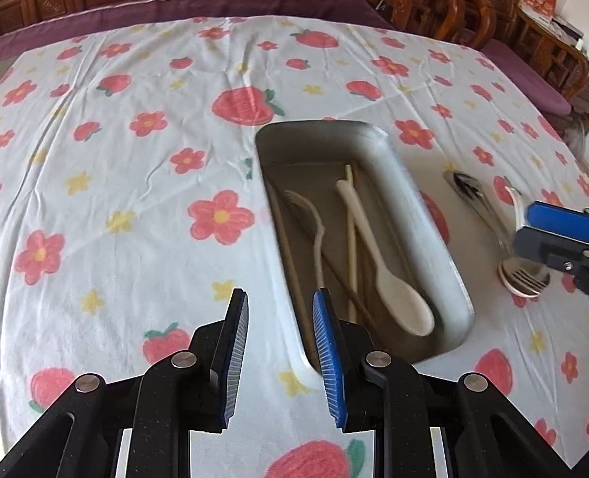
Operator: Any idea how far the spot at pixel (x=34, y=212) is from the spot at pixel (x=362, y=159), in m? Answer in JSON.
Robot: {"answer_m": 0.331}
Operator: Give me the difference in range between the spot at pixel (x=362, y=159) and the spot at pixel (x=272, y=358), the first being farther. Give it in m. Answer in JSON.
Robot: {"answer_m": 0.091}
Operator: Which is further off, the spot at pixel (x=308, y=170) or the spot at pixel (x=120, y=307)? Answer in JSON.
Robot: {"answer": "spot at pixel (x=308, y=170)"}
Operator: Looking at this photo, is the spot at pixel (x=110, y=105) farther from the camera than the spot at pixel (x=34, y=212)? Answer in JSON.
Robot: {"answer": true}
